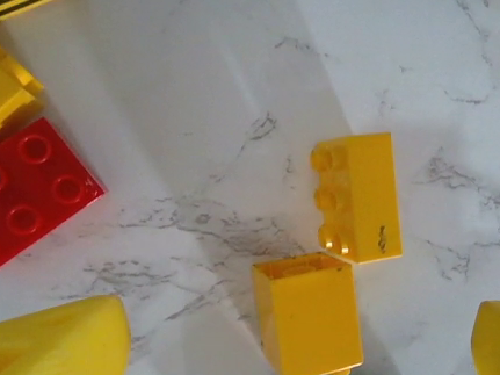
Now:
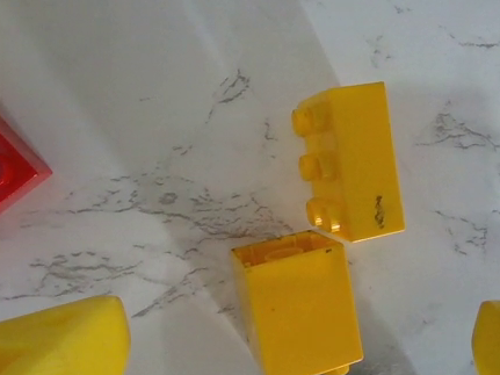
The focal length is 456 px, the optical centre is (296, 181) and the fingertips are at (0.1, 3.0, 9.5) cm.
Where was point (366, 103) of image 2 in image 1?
[375, 149]
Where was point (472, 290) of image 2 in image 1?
[455, 311]
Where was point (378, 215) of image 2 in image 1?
[381, 242]
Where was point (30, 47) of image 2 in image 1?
[100, 87]
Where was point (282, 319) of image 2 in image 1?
[298, 325]
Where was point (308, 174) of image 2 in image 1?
[322, 204]
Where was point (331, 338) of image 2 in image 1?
[337, 343]
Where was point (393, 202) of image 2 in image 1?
[394, 232]
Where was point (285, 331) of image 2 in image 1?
[300, 335]
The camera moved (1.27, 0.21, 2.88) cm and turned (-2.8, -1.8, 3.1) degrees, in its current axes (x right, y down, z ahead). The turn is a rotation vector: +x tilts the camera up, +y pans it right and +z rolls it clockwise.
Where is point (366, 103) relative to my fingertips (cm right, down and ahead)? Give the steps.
Same point in image 1: (375, 149)
Lens distortion: small
Without the rotation = (375, 149) rotated by (2.8, 1.8, -3.1) degrees = (388, 122)
Parallax in x = 388 - 366 = 22 px
Pixels from centre = 388 - 296 = 92 px
Depth = (focal length · move right - pixels from centre · move ahead) / parallax = (456 · 1.27 - 92 · 2.88) / 22 = (579.12 - 264.96) / 22 = 314.16 / 22 = 14.3 cm
Right of the camera = (x - centre x) · depth / focal length = (366 - 296) · 14.3 / 456 = 2.2 cm
Down from the camera = (y - centre y) · depth / focal length = (103 - 181) · 14.3 / 456 = -2.4 cm
From the fingertips = (right, down, depth) - fingertips = (2.2, -2.4, 14.3) - (0.1, 3.0, 9.5) = (2.1, -5.4, 4.8) cm
Would closing now pinch that exact spot? no
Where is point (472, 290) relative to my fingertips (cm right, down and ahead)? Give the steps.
Same point in image 1: (455, 311)
Lens distortion: small, but the parallax is too slight for a reliable depth
Depth ≈ 19.1 cm
Right of the camera = (x - centre x) · depth / focal length = (472 - 296) · 19.1 / 456 = 7.4 cm
Down from the camera = (y - centre y) · depth / focal length = (290 - 181) · 19.1 / 456 = 4.6 cm
From the fingertips = (right, down, depth) - fingertips = (7.4, 4.6, 19.1) - (0.1, 3.0, 9.5) = (7.3, 1.6, 9.6) cm
Would closing now pinch that exact spot? no
